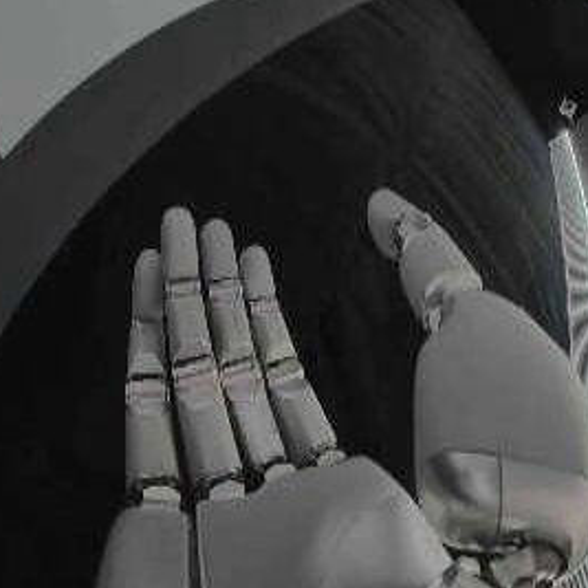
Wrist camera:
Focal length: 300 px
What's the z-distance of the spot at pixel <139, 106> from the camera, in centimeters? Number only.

21.2

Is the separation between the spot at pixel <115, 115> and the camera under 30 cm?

Yes

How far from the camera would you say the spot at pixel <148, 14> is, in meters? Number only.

0.146

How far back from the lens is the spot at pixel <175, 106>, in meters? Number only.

0.260

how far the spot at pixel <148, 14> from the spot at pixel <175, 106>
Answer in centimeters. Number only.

11.6

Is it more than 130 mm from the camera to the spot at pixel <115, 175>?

Yes

